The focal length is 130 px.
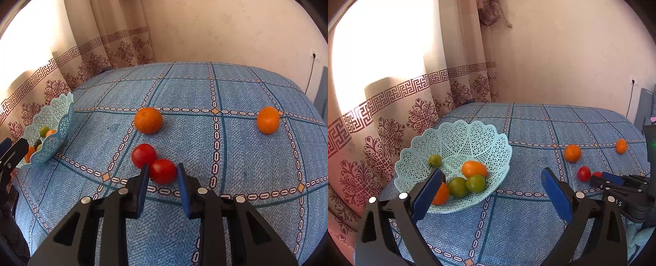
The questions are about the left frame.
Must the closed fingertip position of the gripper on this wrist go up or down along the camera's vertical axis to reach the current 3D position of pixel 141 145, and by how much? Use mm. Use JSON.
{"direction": "up", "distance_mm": 24}

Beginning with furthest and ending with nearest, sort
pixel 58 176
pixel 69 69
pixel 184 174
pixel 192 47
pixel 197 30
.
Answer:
1. pixel 192 47
2. pixel 197 30
3. pixel 69 69
4. pixel 58 176
5. pixel 184 174

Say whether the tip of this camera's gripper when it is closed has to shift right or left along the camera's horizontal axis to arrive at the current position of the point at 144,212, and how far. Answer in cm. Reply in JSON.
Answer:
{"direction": "left", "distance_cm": 2.0}

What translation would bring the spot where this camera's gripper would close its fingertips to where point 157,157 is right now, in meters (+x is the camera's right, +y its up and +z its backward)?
(-0.007, 0.011, -0.010)

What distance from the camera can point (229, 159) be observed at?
0.131 m

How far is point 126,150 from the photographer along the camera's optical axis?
16.8cm

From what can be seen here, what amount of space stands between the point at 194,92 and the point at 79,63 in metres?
0.505

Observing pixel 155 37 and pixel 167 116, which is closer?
pixel 167 116

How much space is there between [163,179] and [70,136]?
0.218 m

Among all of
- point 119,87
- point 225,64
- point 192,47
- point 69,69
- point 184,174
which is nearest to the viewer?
point 184,174

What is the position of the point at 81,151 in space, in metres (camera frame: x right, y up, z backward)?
(-0.136, -0.027, -0.178)

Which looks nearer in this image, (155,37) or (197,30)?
(197,30)

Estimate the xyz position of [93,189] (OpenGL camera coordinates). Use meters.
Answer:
(-0.089, -0.070, -0.135)

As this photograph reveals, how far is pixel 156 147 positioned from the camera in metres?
0.162

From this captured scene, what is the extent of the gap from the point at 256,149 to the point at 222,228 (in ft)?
0.418

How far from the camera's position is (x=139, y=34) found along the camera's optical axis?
75.0cm

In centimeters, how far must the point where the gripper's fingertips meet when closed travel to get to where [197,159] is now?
4.1

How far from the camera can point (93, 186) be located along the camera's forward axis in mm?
137

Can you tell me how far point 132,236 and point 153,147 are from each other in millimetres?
112

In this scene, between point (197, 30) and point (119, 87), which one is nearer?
point (119, 87)

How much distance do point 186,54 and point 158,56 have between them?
248mm

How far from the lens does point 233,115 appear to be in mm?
174

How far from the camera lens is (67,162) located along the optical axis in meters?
0.166

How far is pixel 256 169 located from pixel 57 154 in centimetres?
32.7

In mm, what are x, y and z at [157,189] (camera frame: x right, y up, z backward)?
(-6, -58, -126)

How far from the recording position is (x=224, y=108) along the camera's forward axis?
0.611 feet

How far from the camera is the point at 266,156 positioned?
0.381 feet
